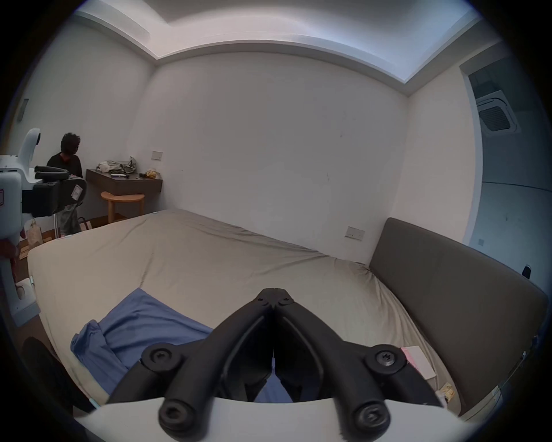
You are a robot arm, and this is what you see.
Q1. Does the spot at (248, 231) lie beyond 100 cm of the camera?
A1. Yep.

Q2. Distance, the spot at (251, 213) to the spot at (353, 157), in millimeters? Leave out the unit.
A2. 1025

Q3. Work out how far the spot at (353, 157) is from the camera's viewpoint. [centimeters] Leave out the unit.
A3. 123.3

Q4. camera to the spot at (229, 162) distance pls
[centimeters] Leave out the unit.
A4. 135.7

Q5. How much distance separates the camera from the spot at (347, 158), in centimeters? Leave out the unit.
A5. 124.2

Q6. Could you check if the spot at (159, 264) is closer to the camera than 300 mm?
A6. Nope.

